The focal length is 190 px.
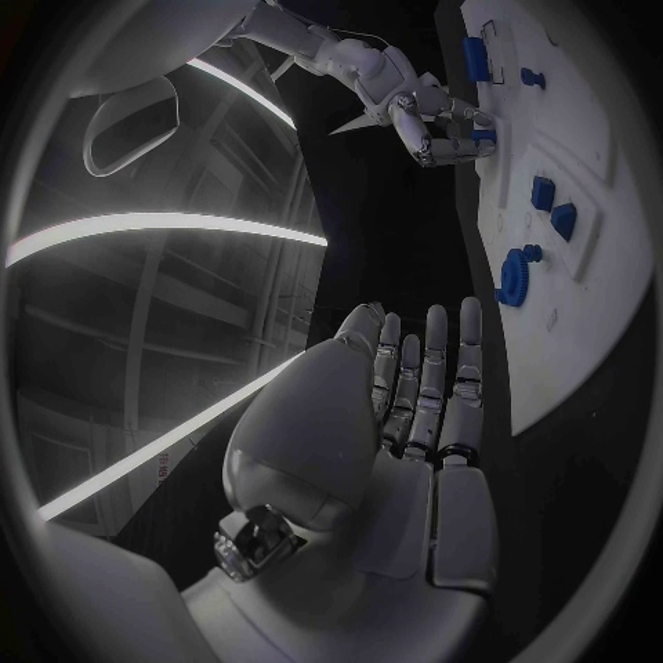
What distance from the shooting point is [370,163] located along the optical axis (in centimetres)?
108.0

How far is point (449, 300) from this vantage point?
993mm

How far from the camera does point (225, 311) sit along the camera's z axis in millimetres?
1938

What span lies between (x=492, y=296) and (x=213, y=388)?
267.2cm

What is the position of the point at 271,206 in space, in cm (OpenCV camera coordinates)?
(-100.6, -162.6, 266.8)

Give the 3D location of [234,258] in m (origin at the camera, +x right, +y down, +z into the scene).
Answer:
(-1.273, -0.756, 2.133)

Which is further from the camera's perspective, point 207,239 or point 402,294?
point 207,239

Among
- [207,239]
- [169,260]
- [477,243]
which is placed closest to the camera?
[477,243]

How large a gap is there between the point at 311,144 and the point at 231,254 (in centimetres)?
152.2

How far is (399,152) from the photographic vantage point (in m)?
0.93

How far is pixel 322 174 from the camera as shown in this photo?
1311 mm

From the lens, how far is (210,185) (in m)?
1.76

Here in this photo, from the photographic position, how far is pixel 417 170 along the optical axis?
967mm

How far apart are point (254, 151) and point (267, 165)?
0.29m

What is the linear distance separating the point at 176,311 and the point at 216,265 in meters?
0.65

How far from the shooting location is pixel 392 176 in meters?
1.08

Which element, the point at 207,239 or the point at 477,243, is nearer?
the point at 477,243

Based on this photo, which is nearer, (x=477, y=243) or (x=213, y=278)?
(x=477, y=243)

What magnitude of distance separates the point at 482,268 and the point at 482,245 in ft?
0.12

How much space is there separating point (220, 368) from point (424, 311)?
2336 mm

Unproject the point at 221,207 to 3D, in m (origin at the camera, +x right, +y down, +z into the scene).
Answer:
(-1.439, -1.284, 1.959)

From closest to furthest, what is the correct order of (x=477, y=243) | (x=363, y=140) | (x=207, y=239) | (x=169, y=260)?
(x=477, y=243) → (x=363, y=140) → (x=169, y=260) → (x=207, y=239)

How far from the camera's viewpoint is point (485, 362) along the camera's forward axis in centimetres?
26.6
